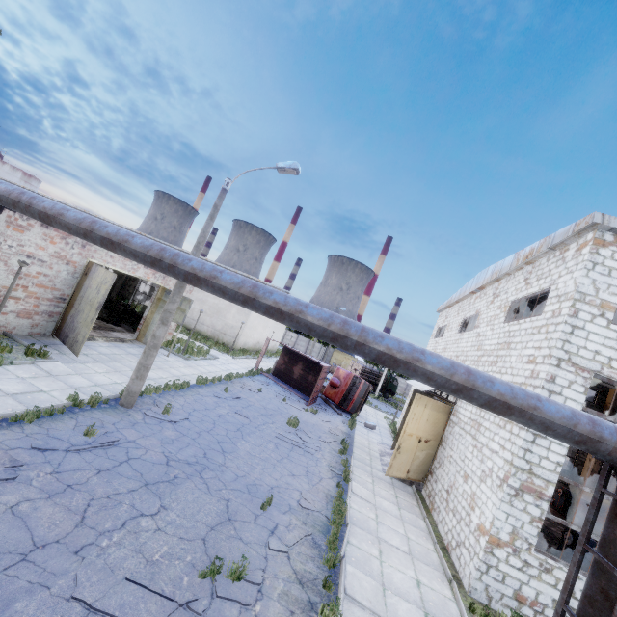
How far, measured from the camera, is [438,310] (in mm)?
26891

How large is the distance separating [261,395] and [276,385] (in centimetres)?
511

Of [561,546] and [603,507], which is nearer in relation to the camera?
[561,546]

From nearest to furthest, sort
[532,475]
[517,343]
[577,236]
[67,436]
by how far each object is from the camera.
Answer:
[67,436]
[532,475]
[577,236]
[517,343]

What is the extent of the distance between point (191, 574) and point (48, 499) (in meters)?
3.08

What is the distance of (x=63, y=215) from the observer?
6.90 meters

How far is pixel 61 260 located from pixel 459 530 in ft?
61.5

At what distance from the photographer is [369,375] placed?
4675 cm

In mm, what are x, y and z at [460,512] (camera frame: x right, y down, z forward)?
(5137, 6899, 10438)

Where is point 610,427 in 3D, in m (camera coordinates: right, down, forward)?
(4.60, 1.81, 4.70)

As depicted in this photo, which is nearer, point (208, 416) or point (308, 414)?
point (208, 416)

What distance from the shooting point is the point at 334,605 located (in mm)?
5980

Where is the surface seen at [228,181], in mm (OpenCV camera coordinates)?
(-2991, -4710, 11461)

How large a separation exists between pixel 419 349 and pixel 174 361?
17611mm

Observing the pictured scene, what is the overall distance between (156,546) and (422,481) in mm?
12674

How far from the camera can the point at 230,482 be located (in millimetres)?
8938

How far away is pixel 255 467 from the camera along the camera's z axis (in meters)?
10.4

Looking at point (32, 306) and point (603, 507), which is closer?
point (32, 306)

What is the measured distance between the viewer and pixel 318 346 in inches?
2532

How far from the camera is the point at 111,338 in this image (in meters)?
18.0

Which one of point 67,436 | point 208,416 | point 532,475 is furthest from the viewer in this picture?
point 208,416

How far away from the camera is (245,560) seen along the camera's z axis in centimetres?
641

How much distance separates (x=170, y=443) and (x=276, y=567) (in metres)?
4.92
